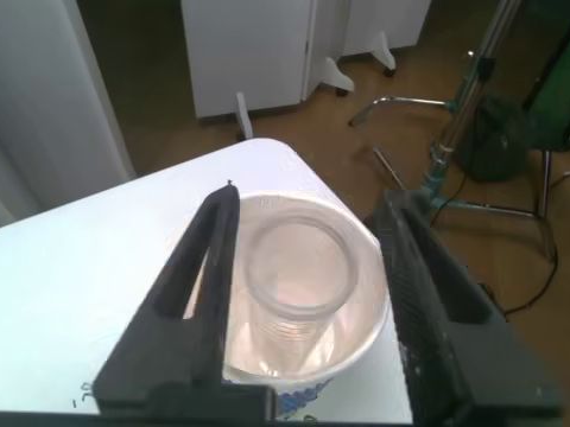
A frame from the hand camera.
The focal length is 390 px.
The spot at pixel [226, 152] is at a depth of 1.0 feet.
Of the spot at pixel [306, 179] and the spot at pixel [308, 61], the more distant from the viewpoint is the spot at pixel [308, 61].
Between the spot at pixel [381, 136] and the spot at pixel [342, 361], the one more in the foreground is the spot at pixel [342, 361].
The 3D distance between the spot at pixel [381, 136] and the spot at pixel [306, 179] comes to 4.0 feet.
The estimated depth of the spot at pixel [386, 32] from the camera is 5.6 feet.
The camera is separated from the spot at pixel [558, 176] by 4.4 feet.
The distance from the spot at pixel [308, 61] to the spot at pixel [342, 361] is 4.4 feet.
